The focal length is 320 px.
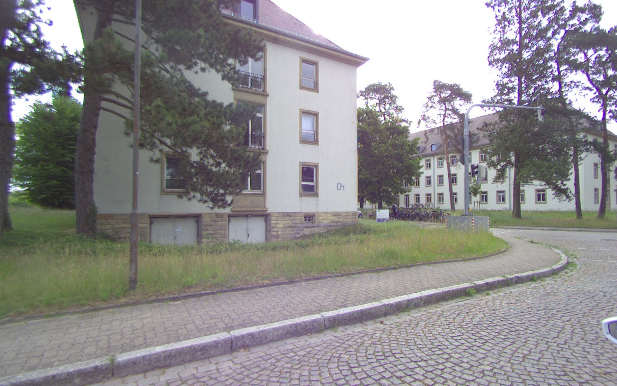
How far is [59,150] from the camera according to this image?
132ft

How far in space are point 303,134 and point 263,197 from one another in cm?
740

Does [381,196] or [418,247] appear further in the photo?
[381,196]

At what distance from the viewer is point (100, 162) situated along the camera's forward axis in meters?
15.5

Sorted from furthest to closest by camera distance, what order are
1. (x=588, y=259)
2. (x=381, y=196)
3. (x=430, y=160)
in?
(x=430, y=160) → (x=381, y=196) → (x=588, y=259)

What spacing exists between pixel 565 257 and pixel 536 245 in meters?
2.05

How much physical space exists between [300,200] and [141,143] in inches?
517

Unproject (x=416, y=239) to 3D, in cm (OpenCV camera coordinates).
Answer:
(311, 125, 932)

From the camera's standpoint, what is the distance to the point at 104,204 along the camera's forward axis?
15561 millimetres

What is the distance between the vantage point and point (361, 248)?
325 inches

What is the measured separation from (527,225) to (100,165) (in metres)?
27.0

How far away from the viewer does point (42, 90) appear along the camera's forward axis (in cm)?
727

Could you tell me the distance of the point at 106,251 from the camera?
770 centimetres

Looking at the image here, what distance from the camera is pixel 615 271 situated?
744cm

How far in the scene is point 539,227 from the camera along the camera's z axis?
844 inches

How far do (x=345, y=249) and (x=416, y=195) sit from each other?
65019 millimetres

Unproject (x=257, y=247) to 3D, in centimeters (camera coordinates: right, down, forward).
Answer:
(-158, 149, 934)

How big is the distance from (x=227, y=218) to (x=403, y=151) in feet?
75.6

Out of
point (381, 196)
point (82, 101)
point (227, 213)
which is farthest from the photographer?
point (381, 196)

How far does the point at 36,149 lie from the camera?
127ft

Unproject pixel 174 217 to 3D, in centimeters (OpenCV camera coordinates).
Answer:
(-753, 117, 1753)

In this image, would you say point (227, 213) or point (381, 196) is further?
point (381, 196)

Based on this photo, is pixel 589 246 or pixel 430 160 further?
pixel 430 160
